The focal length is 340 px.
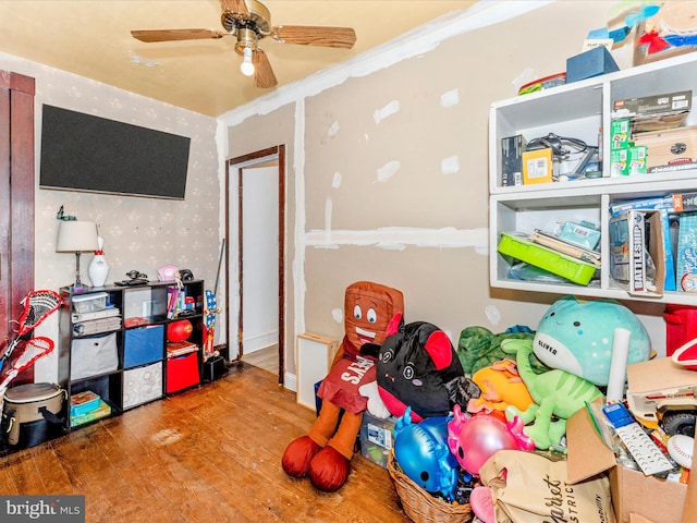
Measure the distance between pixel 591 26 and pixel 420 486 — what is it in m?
2.24

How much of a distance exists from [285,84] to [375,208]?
1.39 meters

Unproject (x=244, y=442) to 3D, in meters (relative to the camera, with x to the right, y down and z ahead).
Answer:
(-0.68, 1.18, 2.23)

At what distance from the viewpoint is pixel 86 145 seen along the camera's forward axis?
8.56ft

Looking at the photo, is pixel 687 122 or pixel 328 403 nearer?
pixel 687 122

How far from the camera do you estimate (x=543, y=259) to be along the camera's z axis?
57.3 inches

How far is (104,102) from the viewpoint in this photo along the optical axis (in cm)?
281

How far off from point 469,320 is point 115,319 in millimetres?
2560

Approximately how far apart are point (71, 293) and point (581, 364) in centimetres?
306

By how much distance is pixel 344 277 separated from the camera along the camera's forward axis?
2672mm

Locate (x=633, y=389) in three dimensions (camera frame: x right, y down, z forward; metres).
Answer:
(0.93, 0.42, 1.12)

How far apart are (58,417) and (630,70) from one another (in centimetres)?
363

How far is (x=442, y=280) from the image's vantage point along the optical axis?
2.14 m

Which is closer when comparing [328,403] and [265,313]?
[328,403]

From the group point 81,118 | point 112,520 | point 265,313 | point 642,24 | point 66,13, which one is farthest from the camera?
point 265,313

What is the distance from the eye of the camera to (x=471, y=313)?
2025mm

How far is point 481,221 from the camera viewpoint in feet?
6.43

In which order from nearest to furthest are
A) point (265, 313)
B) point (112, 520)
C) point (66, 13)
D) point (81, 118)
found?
point (112, 520) < point (66, 13) < point (81, 118) < point (265, 313)

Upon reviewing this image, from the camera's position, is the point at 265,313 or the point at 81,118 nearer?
the point at 81,118

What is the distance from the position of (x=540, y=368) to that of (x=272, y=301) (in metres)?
3.27

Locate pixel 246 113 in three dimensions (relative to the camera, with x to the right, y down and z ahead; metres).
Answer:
(-1.00, -1.45, 3.37)

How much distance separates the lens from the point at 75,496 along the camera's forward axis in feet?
5.76

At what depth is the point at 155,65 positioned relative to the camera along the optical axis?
8.21 ft
